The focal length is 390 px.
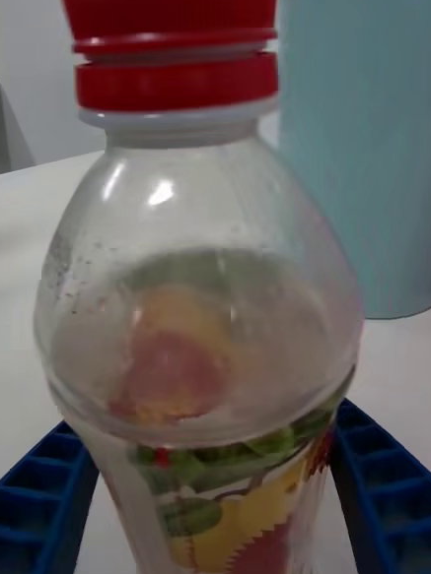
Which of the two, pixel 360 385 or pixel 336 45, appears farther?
pixel 360 385

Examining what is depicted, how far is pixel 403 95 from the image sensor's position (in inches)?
8.61

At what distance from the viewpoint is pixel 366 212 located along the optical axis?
0.864ft

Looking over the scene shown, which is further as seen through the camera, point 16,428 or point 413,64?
point 16,428

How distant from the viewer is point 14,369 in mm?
279

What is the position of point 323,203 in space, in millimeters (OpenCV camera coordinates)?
(77, -60, 277)

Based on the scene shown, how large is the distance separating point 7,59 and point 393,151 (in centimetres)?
128.5

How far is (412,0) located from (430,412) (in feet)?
0.742

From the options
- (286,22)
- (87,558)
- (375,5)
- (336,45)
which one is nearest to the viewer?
(87,558)

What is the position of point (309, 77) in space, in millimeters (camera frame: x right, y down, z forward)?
(59, -133, 243)

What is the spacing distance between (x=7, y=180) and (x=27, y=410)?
1.843 ft

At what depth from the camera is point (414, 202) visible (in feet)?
0.831

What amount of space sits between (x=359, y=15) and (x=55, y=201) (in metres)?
0.480

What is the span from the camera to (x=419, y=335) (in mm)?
290

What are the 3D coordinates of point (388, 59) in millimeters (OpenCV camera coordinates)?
(95, -126, 211)

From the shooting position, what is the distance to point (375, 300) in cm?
29.9

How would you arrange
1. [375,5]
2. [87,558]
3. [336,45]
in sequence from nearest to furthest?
[87,558]
[375,5]
[336,45]

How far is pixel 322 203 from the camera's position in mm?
277

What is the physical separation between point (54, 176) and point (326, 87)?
56.7cm

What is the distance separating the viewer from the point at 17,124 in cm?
128.7

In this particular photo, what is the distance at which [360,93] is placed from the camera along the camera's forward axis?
227mm

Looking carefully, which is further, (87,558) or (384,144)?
(384,144)

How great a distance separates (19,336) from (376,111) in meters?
0.304
